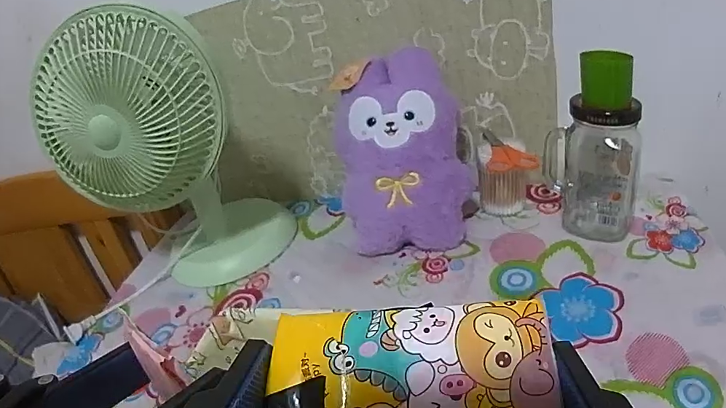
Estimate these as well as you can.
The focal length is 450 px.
**Do you know how wide the purple plush toy seen at column 405, row 188 is?**
about 116 millimeters

**Could you check which is nearer to the camera, the cartoon-printed pack seen at column 434, row 405 or the purple plush toy seen at column 405, row 188?**
the cartoon-printed pack

